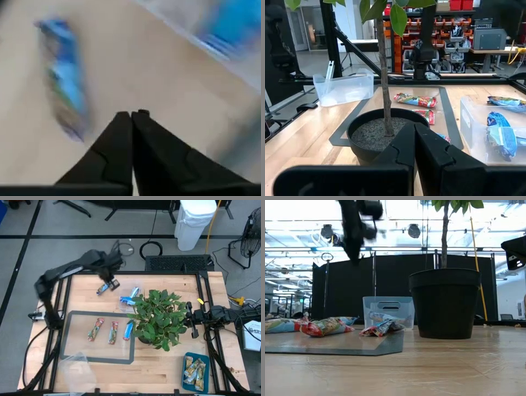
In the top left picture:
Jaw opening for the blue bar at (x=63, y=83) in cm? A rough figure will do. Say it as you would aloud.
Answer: Four centimetres
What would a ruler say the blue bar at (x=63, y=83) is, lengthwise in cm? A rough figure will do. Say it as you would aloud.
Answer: Thirteen centimetres
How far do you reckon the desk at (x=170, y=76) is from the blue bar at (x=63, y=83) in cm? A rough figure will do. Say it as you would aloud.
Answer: Eleven centimetres
